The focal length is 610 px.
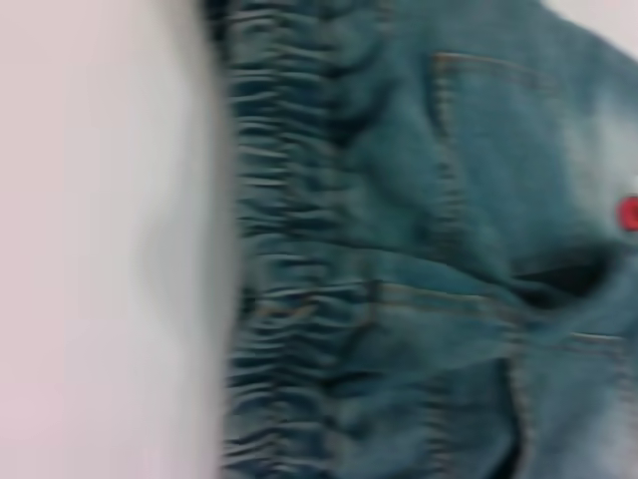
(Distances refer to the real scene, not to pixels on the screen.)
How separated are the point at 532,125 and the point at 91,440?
0.918 feet

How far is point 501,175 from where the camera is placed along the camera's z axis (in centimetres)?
32.6

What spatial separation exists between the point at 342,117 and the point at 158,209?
3.25 inches

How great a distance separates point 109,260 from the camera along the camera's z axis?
0.649 ft

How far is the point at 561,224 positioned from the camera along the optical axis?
0.346 metres

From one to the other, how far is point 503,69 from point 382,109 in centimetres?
12.2

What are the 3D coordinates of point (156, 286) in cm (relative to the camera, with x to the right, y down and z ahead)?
(-5.3, 1.5, 20.6)

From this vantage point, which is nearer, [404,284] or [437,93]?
[404,284]

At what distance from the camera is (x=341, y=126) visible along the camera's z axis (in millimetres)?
242

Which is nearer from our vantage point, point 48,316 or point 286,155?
point 48,316

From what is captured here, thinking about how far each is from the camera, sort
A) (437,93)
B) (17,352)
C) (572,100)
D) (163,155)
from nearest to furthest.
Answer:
1. (17,352)
2. (163,155)
3. (437,93)
4. (572,100)

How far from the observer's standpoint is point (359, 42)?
25.0 cm

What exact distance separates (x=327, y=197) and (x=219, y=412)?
0.291ft

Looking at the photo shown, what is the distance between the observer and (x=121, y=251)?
7.90 inches

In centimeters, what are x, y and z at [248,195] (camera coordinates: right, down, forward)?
(-2.3, -1.7, 22.0)

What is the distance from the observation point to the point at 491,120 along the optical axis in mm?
328

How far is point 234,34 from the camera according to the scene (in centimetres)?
22.5

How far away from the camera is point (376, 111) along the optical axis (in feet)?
0.821

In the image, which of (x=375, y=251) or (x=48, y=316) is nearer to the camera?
(x=48, y=316)

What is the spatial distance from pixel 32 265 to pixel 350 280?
0.351 feet

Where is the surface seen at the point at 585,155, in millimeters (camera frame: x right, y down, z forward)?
(166, -53, 372)

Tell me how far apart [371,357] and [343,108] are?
0.325 ft

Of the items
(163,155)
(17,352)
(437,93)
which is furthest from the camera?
(437,93)
